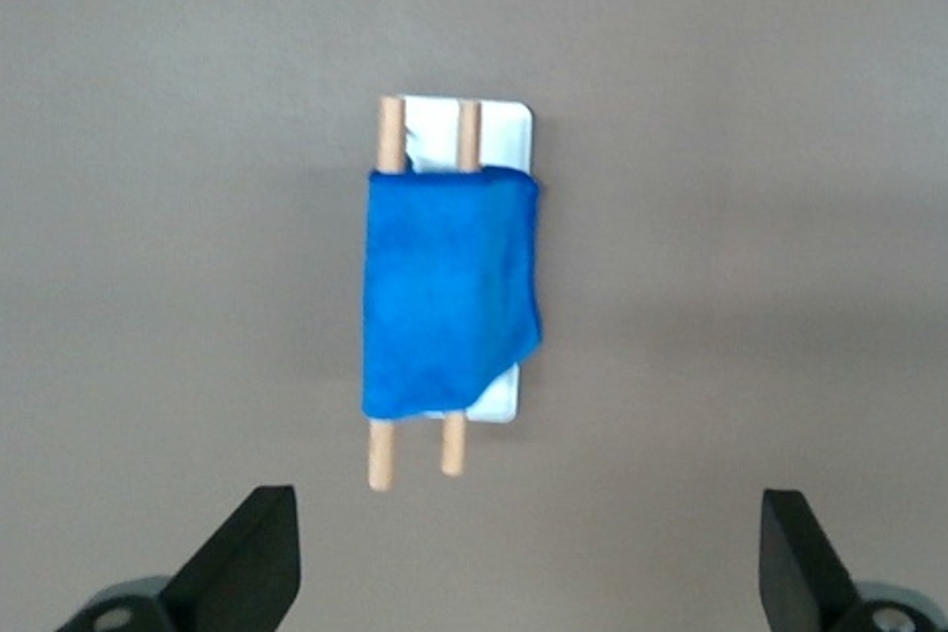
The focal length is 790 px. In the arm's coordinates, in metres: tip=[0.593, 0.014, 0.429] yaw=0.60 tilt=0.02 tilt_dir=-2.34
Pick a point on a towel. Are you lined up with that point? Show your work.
Towel: at (443, 295)
Going straight down, the gripper lands at: (577, 269)
Error right in the picture: about -0.080 m
Error up in the picture: about 0.000 m
Picture right, in the arm's axes = (cos(yaw), sin(yaw)) = (cos(0.60), sin(0.60)) = (0.825, 0.565)
Picture up, in the arm's axes = (-sin(yaw), cos(yaw)) = (-0.565, 0.825)
Move = error right * picture right + error up * picture up = -0.080 * (0.825, 0.565) + 0.000 * (-0.565, 0.825) = (-0.066, -0.045) m
Target = tip + move = (0.593, 0.014) + (-0.066, -0.045) = (0.527, -0.031) m
Length of the move = sqrt((-0.066)^2 + (-0.045)^2) = 0.080 m
Lined up (within 0.02 m)? 0.080 >= 0.02, so no
